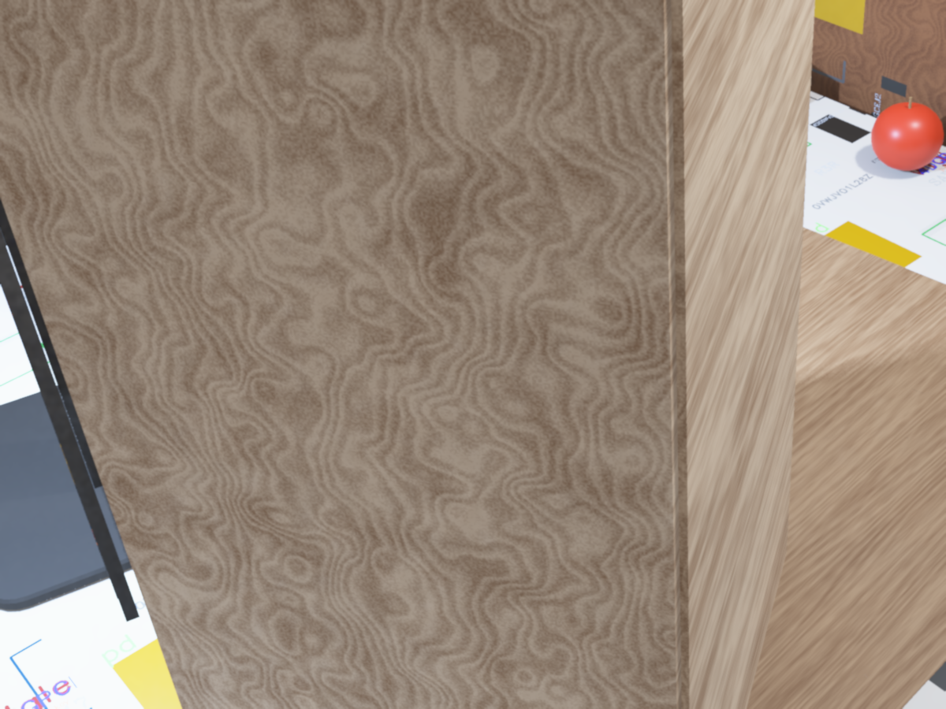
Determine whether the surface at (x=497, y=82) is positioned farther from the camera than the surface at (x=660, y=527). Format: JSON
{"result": false}

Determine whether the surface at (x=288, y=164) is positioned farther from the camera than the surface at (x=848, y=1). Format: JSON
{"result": false}

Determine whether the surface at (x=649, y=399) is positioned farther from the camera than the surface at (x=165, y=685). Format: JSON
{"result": false}

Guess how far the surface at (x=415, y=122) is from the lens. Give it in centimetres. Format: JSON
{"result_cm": 47.6}

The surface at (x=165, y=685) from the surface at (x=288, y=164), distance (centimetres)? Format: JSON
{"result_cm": 49.3}

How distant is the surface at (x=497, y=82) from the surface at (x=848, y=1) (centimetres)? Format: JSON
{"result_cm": 98.2}

